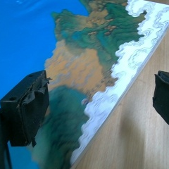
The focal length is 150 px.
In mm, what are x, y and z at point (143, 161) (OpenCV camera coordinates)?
(43, 57, 110)

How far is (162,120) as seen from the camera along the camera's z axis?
123mm

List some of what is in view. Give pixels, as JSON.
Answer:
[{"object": "cover", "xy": [82, 77]}]

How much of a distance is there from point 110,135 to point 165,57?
0.10 metres

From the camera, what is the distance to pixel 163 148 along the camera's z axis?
113 millimetres

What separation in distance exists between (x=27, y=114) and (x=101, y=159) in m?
0.07

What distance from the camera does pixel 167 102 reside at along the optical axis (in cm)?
8.1

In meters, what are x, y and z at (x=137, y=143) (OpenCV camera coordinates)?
(0.041, 0.046, 0.116)

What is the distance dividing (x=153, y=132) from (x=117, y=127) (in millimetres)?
29

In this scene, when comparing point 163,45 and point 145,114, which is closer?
point 145,114

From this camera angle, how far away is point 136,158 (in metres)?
0.11

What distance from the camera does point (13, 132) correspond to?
0.227ft

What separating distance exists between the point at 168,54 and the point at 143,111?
0.235ft

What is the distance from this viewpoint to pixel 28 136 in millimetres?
72

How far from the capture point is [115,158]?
0.11 meters

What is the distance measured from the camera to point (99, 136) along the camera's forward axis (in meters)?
0.12

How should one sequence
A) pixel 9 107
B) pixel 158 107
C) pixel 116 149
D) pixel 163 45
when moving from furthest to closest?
pixel 163 45
pixel 116 149
pixel 158 107
pixel 9 107

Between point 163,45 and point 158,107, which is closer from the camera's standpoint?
point 158,107
